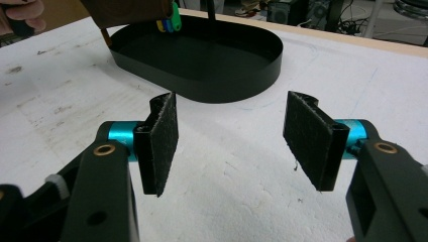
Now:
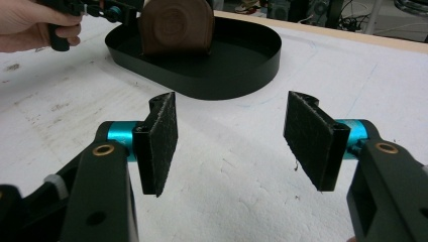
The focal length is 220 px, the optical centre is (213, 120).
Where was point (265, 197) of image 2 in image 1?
[268, 200]
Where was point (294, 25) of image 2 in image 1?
[294, 29]
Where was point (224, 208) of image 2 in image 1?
[227, 211]
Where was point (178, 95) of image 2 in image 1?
[180, 97]
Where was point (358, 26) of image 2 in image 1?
[358, 29]
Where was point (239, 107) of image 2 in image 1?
[241, 110]
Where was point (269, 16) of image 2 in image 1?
[268, 19]
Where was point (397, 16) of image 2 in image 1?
[396, 19]
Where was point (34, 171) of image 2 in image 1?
[38, 174]
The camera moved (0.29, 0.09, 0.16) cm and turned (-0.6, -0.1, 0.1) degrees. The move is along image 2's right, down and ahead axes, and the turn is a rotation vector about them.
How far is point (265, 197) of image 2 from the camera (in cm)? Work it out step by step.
Same point in image 1: (268, 200)
Lens distortion: small
Without the rotation = (268, 200) rotated by (0.6, 0.1, -0.1) degrees = (268, 197)
Parallax in x = 268 − 265 = 3 px, too small to triangulate
Depth ≈ 16.0 cm
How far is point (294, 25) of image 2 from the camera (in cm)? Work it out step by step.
Same point in image 1: (294, 29)
Lens distortion: small
Without the rotation = (294, 29) rotated by (0.6, 0.1, -0.1) degrees = (295, 26)
Parallax in x = 295 − 294 = 1 px, too small to triangulate
Depth ≈ 39.4 cm
